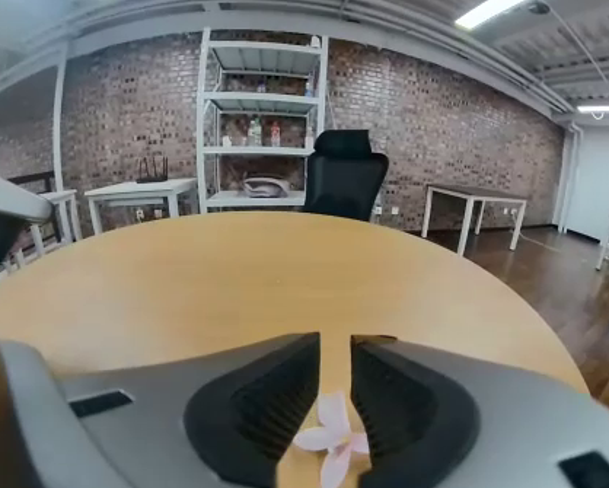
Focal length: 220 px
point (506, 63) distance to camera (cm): 152.7
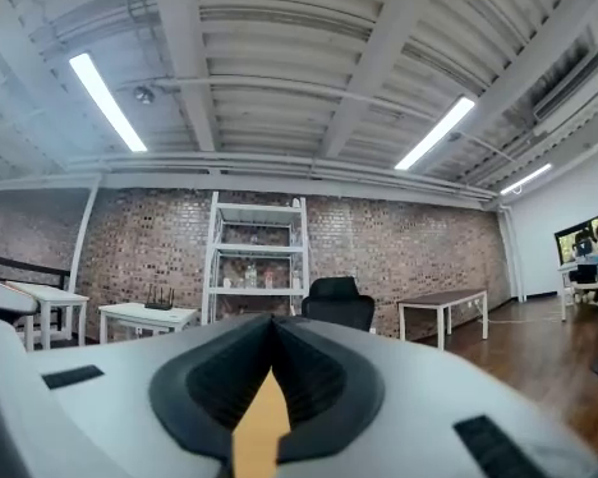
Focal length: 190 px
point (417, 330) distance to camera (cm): 266.1
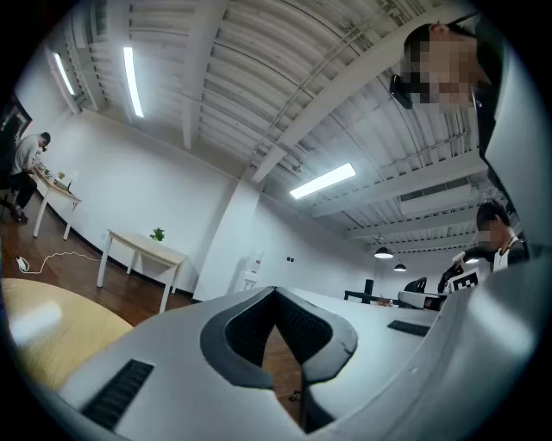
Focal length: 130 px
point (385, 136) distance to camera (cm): 123.8
